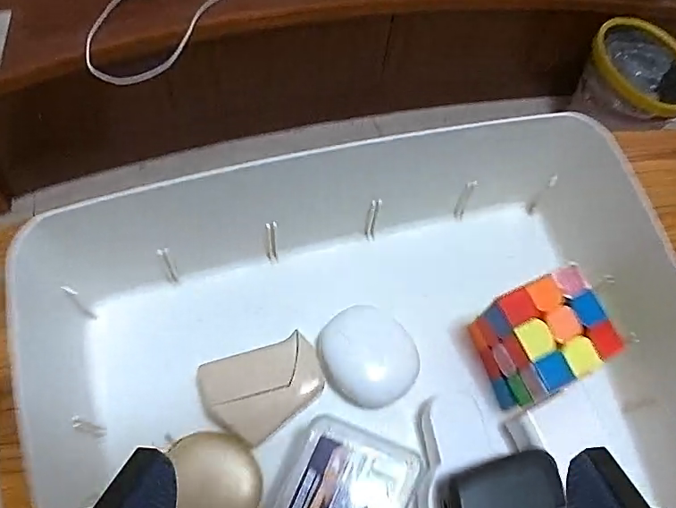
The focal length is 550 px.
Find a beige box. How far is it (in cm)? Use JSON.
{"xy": [258, 389], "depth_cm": 25.7}
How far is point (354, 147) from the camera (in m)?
0.243
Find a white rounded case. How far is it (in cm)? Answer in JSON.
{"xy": [370, 353], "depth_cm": 27.4}
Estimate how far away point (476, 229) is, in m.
0.331
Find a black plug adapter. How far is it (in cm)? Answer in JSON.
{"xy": [499, 496], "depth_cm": 23.2}
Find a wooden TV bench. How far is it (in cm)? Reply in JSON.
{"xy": [321, 4], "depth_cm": 79.6}
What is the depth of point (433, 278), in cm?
31.6
